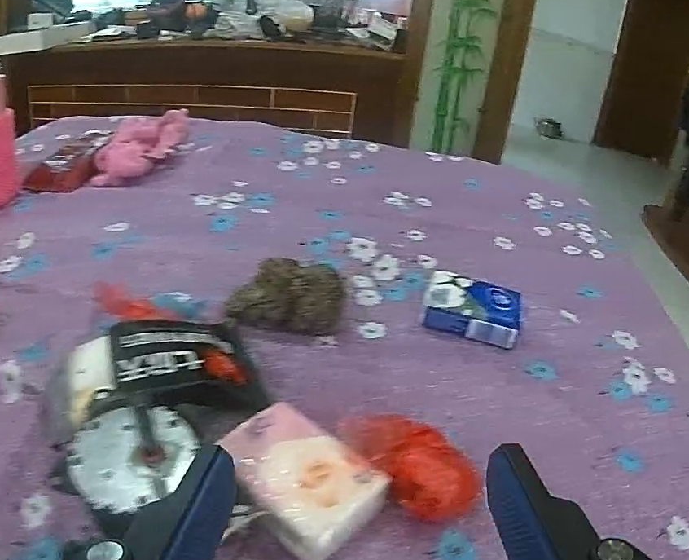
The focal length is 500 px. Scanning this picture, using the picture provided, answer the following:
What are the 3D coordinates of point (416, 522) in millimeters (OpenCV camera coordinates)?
(34, 115, 219)

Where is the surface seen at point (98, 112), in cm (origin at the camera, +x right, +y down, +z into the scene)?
(-65.3, -45.8, 117.7)

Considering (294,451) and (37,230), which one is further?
(37,230)

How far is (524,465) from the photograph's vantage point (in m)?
0.10

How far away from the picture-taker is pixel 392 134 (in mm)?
1209

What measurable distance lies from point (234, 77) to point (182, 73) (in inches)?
5.15

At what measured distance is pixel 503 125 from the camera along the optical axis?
1204 millimetres

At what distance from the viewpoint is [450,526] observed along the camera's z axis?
21.8cm

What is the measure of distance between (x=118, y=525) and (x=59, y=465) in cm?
8.7

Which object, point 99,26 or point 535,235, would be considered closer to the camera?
point 535,235

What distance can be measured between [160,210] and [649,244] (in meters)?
2.75

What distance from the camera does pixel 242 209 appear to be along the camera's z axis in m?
0.48

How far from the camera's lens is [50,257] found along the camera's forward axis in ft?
1.24

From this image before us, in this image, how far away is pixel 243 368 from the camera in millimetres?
274

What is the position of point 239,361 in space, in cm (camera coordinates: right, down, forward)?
(-6.0, 4.5, 27.7)

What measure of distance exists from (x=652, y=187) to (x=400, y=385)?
12.973ft

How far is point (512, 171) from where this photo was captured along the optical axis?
678 mm

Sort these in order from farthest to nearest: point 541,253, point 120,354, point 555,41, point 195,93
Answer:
point 555,41, point 195,93, point 541,253, point 120,354

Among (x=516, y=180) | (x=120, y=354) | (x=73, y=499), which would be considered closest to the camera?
(x=73, y=499)

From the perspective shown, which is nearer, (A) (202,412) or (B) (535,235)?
(A) (202,412)

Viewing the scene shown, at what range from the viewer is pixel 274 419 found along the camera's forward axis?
24.1 cm

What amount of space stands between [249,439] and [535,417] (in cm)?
17.4

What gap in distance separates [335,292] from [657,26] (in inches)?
178.98
